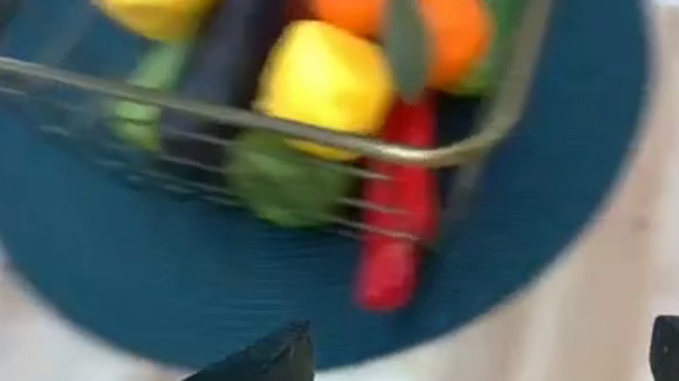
Let me know the depth of the red pepper at (x=398, y=211). Give it in cm.
Answer:
23.7
Let me know the depth of pixel (x=38, y=174). Give it in cm.
Answer:
33.3
Let me know the depth of pixel (x=555, y=43). Give it in cm.
Answer:
30.6
Let me know the depth of pixel (x=116, y=27). Give it in cm.
Answer:
38.0
Let me know the depth of pixel (x=339, y=171). Give it in cm.
Answer:
24.5
Let me know the depth of pixel (x=190, y=39). Give it in cm.
Answer:
28.4
